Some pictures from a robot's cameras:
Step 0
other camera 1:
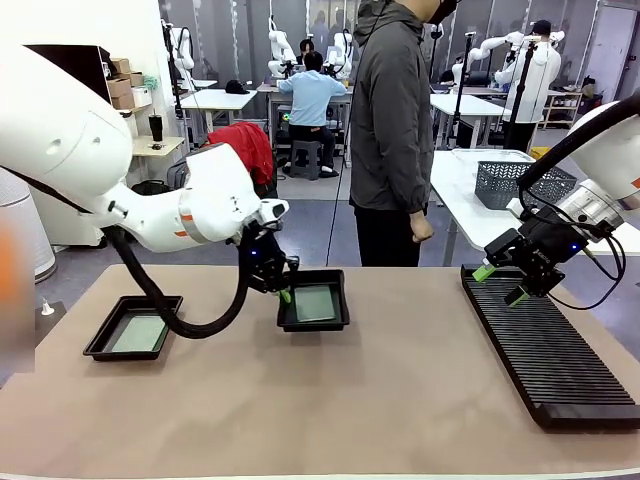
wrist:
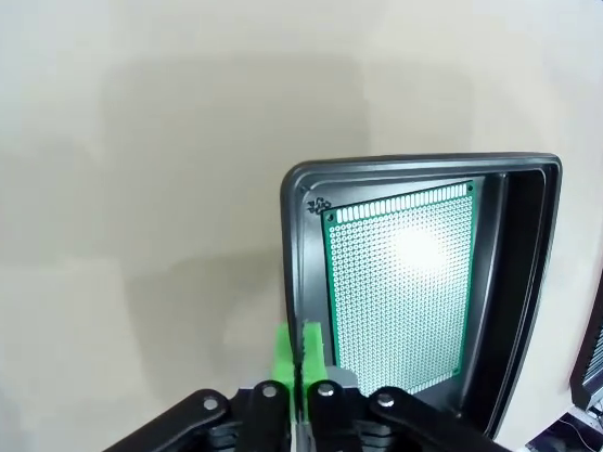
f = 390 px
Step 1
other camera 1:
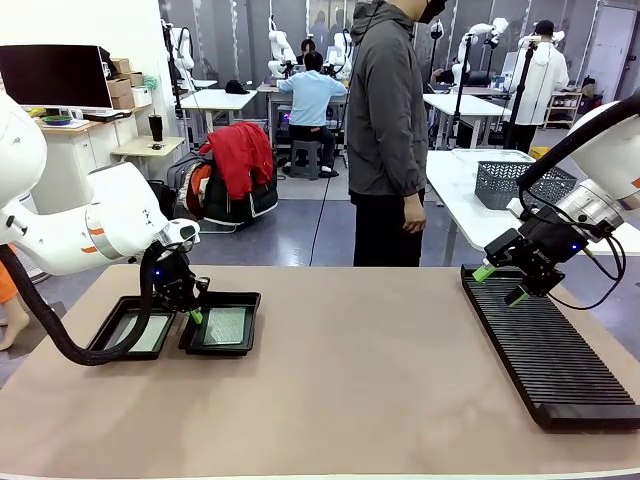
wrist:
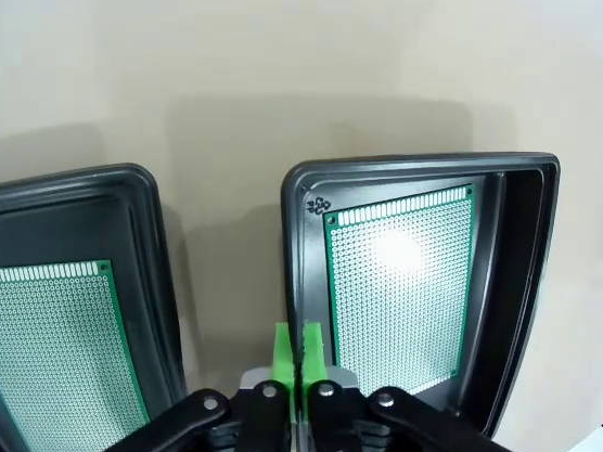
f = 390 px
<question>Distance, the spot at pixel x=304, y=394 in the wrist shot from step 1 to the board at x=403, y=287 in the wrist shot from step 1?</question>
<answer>72 millimetres</answer>
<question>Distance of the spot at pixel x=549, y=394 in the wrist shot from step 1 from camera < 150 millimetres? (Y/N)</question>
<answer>N</answer>
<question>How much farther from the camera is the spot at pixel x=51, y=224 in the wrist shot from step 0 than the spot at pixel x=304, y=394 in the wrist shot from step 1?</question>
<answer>54 millimetres</answer>
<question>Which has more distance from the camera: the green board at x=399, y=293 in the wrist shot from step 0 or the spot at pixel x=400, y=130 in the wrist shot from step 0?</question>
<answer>the spot at pixel x=400, y=130 in the wrist shot from step 0</answer>
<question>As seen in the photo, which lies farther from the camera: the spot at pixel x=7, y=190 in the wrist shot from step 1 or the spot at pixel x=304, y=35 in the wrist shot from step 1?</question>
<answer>the spot at pixel x=304, y=35 in the wrist shot from step 1</answer>
